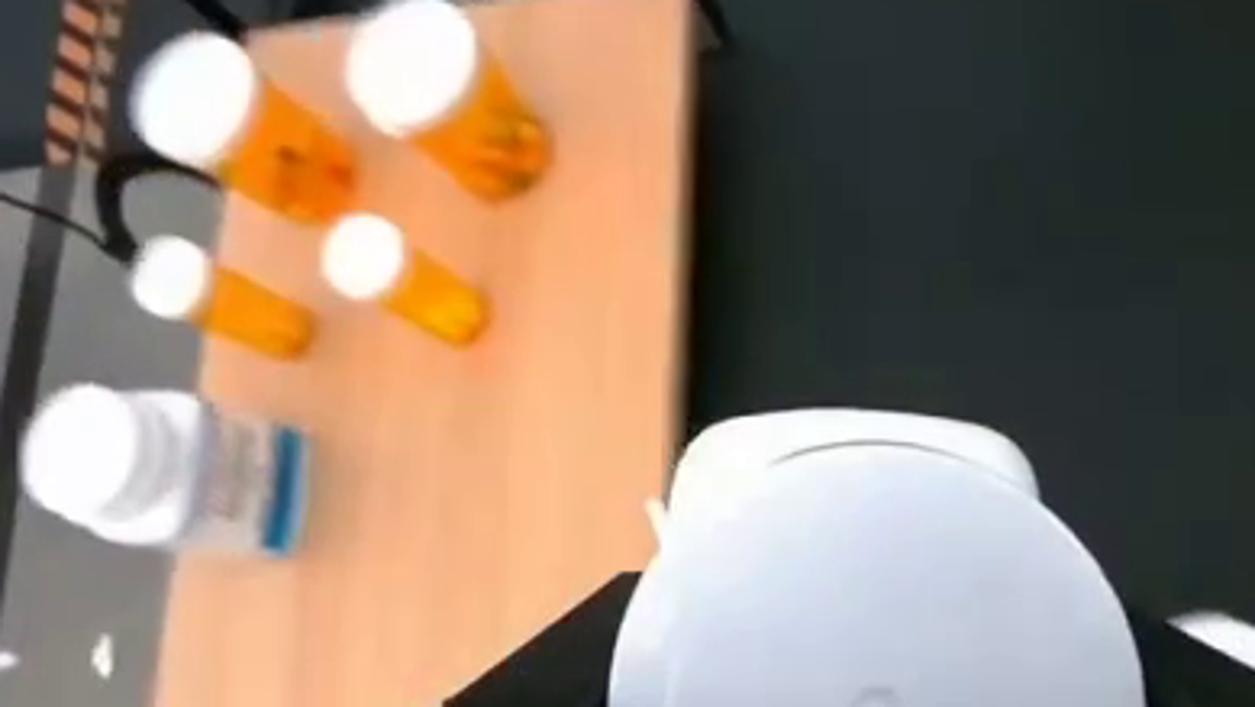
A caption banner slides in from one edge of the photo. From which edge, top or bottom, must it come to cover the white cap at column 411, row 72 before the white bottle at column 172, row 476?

top

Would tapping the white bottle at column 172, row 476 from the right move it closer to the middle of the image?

no

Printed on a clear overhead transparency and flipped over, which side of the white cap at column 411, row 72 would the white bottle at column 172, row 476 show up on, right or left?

right

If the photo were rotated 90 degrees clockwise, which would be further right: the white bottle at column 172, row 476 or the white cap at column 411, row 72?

the white cap

